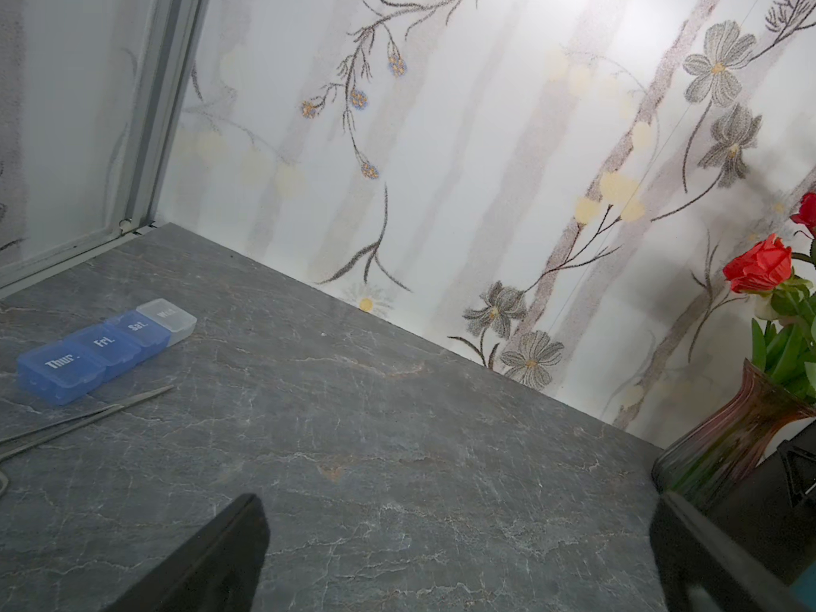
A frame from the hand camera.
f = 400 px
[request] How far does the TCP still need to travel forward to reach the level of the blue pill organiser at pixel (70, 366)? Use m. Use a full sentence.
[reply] The forward offset of the blue pill organiser at pixel (70, 366) from the gripper's fingertips along the gripper's pointing direction is 0.151 m.
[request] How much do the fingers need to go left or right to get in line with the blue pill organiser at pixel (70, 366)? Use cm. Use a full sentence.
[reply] To be in line with the blue pill organiser at pixel (70, 366), the fingertips should slide 25.4 cm to the left.
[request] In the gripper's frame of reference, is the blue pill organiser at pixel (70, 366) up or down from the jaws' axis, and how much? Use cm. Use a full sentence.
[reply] The up/down move of the end effector in its own frame that lines it up with the blue pill organiser at pixel (70, 366) is 7.3 cm down.
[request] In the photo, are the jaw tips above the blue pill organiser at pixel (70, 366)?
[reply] No.
